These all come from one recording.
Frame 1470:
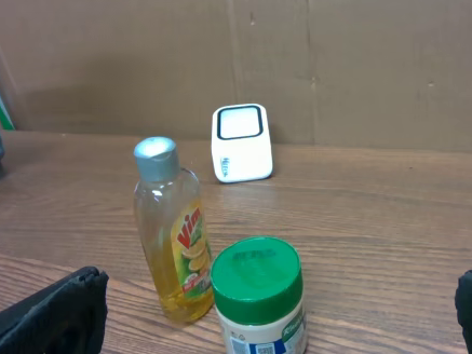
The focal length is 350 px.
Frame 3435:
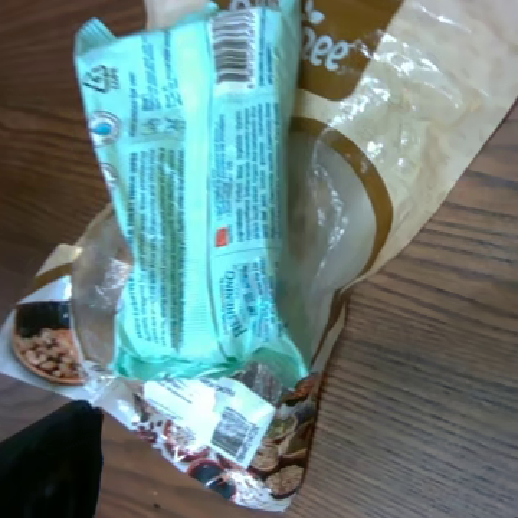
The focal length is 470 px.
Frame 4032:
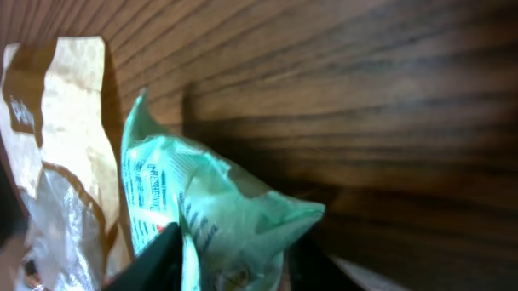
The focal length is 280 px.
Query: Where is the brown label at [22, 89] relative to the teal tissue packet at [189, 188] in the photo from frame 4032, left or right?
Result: left
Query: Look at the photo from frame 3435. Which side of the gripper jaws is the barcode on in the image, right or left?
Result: left
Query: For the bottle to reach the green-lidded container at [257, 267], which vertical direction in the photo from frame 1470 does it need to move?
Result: down
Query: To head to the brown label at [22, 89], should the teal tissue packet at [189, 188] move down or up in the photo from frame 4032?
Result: up
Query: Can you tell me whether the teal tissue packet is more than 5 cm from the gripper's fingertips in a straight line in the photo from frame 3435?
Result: yes
